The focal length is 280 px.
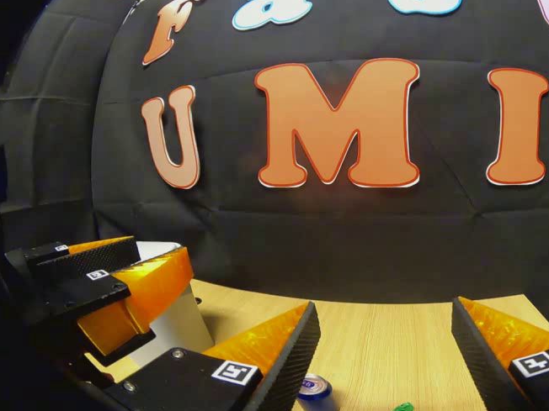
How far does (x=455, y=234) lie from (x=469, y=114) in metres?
0.319

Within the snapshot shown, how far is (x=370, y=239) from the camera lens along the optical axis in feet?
1.960

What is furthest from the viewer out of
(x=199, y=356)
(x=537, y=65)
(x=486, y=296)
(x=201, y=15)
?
(x=201, y=15)

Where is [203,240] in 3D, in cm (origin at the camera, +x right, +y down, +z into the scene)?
(-22.2, 12.0, 79.7)

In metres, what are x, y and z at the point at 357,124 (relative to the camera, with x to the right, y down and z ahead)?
(0.171, -0.198, 0.534)

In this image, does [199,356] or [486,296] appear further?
[486,296]

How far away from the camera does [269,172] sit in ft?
2.111

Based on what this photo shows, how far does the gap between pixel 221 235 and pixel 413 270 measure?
52.6 centimetres

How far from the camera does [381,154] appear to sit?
0.528 m

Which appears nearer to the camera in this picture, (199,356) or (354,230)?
(199,356)

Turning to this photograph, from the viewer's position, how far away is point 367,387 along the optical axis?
1.239 feet

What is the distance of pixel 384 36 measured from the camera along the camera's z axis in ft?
1.521

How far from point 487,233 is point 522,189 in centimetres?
14.9

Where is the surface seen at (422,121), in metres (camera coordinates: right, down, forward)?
(0.301, -0.204, 0.477)

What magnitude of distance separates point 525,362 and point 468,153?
1.837ft

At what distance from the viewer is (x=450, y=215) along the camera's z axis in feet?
1.658

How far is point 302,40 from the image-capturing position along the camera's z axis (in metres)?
0.546

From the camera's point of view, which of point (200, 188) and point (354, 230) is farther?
point (200, 188)

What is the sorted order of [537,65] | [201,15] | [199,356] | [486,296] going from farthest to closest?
[201,15]
[486,296]
[537,65]
[199,356]

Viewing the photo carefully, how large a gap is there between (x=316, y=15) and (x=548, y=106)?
25.24 inches

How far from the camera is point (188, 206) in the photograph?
77.7 cm

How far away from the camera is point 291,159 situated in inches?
24.10

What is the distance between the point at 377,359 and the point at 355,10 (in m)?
0.912
